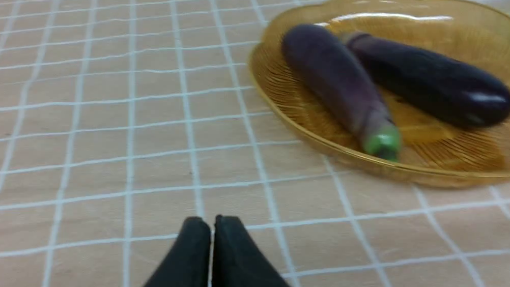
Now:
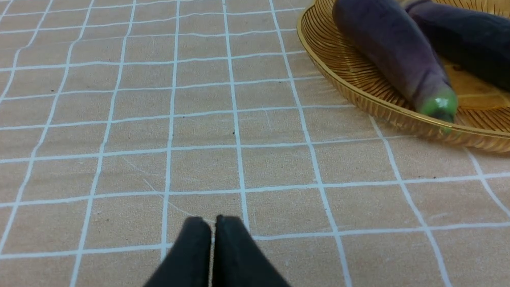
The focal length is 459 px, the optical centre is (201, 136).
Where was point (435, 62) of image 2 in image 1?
[377, 99]
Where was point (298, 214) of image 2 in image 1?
hidden
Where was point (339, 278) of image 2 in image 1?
out of view
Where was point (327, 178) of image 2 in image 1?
[283, 216]
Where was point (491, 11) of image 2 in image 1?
[429, 42]
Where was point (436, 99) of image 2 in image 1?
[380, 136]
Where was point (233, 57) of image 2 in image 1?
[188, 93]
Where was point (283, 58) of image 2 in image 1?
[236, 93]
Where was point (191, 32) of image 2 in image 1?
[146, 68]
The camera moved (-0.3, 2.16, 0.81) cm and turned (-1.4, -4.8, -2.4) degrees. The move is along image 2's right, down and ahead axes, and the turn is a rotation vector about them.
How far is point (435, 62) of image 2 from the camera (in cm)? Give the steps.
Match in image 1: (377, 99)
Lens distortion: small
Without the rotation = (377, 99) rotated by (1.4, 4.8, 2.4) degrees = (425, 95)
Disparity in y = 95 - 62 = 33 px
Pixels from centre = 95 - 136 = -41 px
Depth = (focal length * move down - pixels from centre * move ahead) / disparity = (459 * 2.16 - (-41) * 0.81) / 33 = (991.44 - (-33.21)) / 33 = 1024.65 / 33 = 31.1 cm
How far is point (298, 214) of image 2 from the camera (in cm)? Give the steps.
Match in image 1: hidden, so can't triangulate
Estimated depth ≈ 27.1 cm
